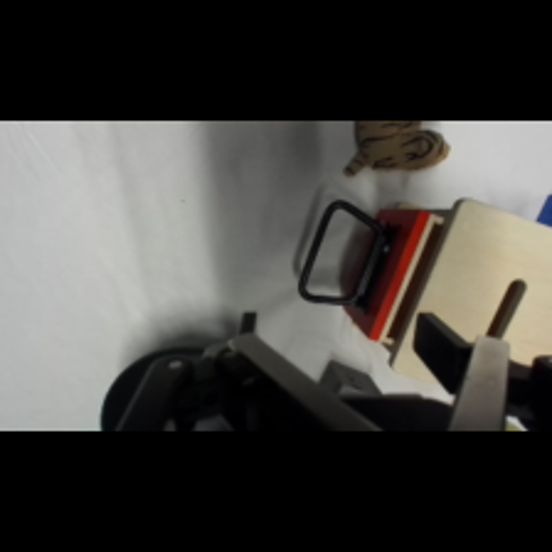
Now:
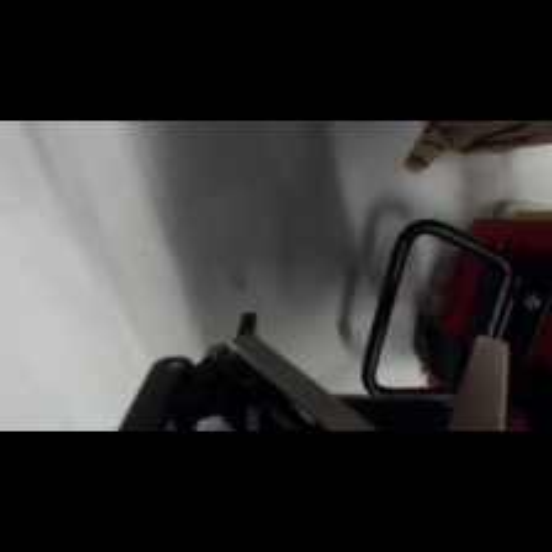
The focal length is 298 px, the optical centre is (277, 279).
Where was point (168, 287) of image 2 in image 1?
[195, 223]
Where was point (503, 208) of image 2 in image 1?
[397, 205]
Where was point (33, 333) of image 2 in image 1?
[111, 238]
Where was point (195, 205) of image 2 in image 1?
[218, 177]
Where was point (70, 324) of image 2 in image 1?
[133, 236]
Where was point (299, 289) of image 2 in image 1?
[272, 237]
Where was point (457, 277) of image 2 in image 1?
[367, 243]
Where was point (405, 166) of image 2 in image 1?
[342, 172]
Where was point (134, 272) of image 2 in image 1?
[176, 210]
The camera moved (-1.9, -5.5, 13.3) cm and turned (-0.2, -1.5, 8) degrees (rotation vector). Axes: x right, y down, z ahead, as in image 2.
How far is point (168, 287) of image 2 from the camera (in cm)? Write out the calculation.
Match in image 1: (195, 223)
Lens distortion: small
Corrected for the turn = (195, 223) rotated by (0.2, 1.5, -8) degrees = (196, 234)
Disparity in y = 234 - 287 = -53 px
Pixels from centre = 234 - 279 = -45 px
Depth = (focal length * move down - pixels from centre * move ahead) / disparity = (298 * (-5.5) - (-45) * 13.3) / (-53) = (-1639 - (-598.5)) / (-53) = -1040.5 / (-53) = 19.6 cm
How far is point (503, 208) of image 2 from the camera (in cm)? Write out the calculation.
Match in image 1: (397, 205)
Lens distortion: small
Corrected for the turn = (397, 205) rotated by (0.2, 1.5, -8) degrees = (395, 186)
Disparity in x = 395 - 503 = -108 px
Pixels from centre = 395 - 277 = 118 px
Depth = (focal length * move right - pixels from centre * move ahead) / disparity = (298 * (-1.9) - 118 * 13.3) / (-108) = (-566.2 - 1569.4) / (-108) = -2135.6 / (-108) = 19.8 cm
